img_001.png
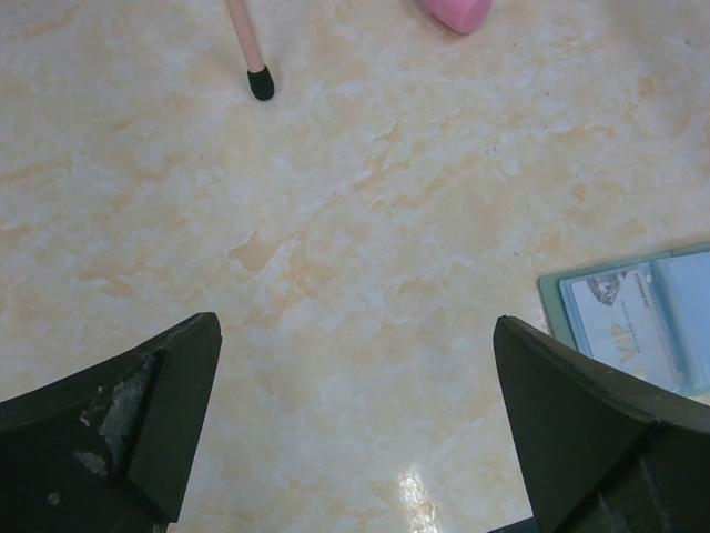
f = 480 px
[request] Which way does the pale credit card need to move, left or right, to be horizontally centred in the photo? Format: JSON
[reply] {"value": "left"}
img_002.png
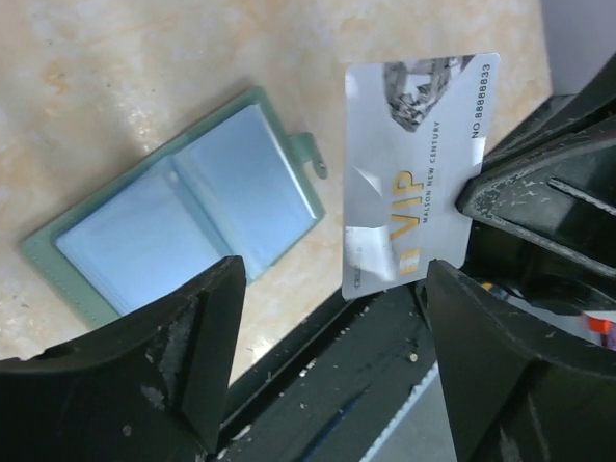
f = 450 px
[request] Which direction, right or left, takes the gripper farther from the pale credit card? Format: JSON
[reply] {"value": "left"}
